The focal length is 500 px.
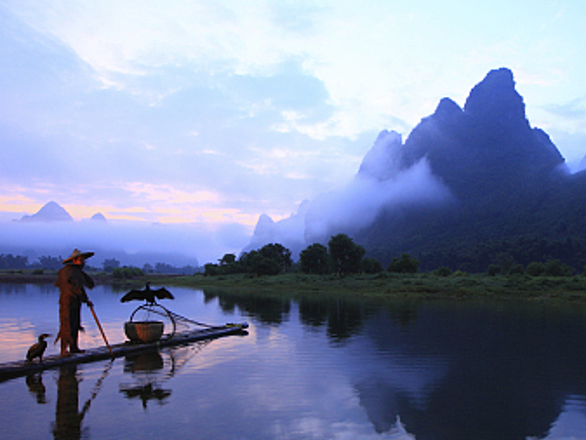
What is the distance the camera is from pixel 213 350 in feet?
58.9

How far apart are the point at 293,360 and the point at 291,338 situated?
5.37 meters

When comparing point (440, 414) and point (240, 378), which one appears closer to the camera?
point (440, 414)

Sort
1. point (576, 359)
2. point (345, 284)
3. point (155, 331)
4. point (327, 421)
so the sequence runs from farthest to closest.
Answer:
1. point (345, 284)
2. point (155, 331)
3. point (576, 359)
4. point (327, 421)

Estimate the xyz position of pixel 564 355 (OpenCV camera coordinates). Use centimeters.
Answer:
(918, 461, 1579)

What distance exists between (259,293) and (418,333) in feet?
144

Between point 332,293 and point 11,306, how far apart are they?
114ft

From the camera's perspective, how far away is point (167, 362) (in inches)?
614

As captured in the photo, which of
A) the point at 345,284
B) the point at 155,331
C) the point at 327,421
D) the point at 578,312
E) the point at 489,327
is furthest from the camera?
the point at 345,284

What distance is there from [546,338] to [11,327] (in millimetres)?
23885

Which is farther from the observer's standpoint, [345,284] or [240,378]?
[345,284]

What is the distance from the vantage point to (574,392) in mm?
10896

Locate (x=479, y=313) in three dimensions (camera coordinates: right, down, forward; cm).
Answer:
(1235, 629, 3167)

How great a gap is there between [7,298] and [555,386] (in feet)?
159

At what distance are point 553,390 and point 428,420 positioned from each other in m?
4.25

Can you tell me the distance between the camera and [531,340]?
19.6m

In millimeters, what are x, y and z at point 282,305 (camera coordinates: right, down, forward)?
(-719, 7247, 41431)

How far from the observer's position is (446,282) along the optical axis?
60621mm

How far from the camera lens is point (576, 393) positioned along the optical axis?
35.2 feet

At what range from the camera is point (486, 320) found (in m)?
27.2

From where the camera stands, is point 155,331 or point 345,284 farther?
point 345,284

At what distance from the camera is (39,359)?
542 inches

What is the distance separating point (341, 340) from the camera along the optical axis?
19.9m
